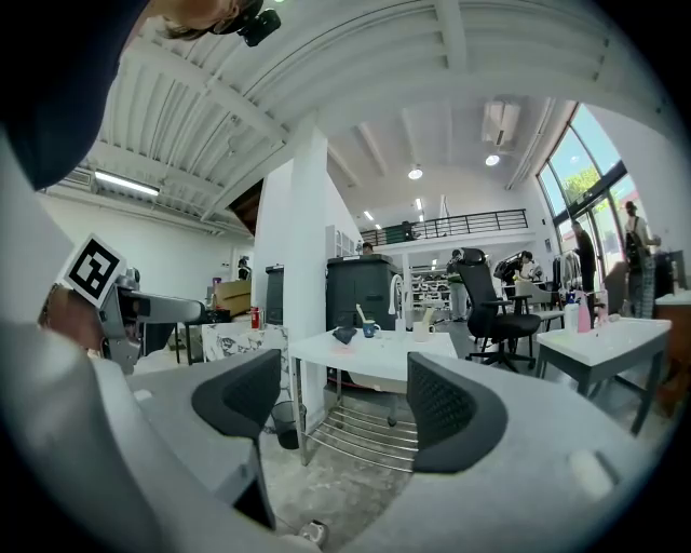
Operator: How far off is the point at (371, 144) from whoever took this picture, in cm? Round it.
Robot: 441
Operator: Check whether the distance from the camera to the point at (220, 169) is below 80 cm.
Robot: No
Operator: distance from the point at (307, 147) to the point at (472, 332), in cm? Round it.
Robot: 215
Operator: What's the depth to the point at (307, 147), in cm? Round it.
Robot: 120
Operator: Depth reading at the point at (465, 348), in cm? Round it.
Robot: 167
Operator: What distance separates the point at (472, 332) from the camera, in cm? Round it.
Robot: 115
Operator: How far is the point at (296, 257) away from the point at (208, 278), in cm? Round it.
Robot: 371
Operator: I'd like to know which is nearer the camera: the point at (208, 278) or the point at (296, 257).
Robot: point at (296, 257)
